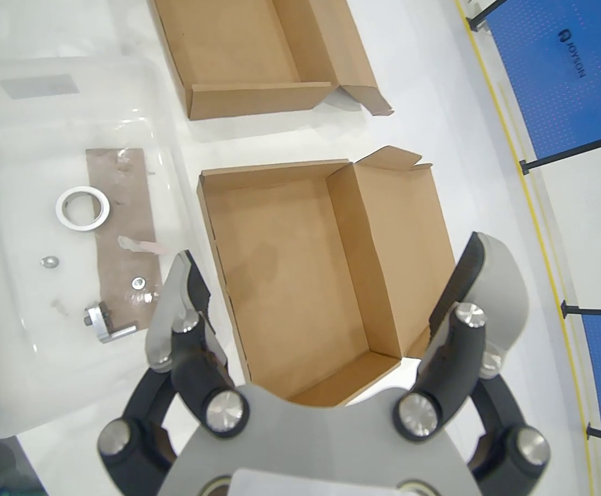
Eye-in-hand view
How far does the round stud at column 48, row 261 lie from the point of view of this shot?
About 26.9 centimeters
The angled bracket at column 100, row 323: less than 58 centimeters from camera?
Yes
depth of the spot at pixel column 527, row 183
About 245.4 centimeters
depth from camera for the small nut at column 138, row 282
About 30.8 centimeters
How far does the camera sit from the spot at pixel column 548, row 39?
About 191.2 centimeters
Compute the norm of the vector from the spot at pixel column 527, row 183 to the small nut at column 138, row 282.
About 338.8 centimeters
